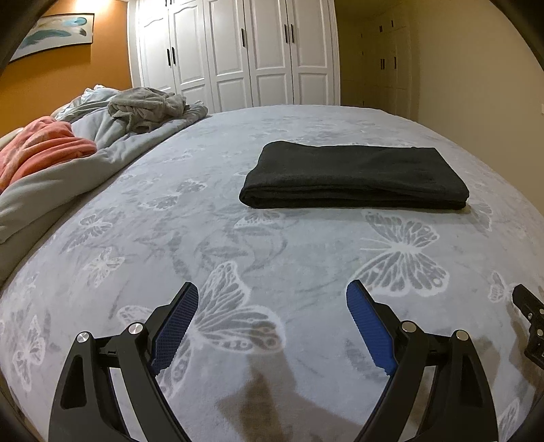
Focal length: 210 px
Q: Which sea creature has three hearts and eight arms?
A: An octopus.
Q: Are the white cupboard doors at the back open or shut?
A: The white cupboard doors are shut.
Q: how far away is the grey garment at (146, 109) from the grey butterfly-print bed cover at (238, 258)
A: approximately 1.161 m
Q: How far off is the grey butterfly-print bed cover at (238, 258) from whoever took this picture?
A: approximately 0.196 m
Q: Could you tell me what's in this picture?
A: A robot gripper's dark fingers reach over a bed with a grey patterned cover, where a dark cloth lies in the middle and other fabric is heaped at the left, with white cupboards behind.
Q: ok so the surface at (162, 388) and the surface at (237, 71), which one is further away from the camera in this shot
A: the surface at (237, 71)
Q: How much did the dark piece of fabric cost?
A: Can't tell from a photo.
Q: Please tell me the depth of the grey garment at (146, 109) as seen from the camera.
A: approximately 0.864 m
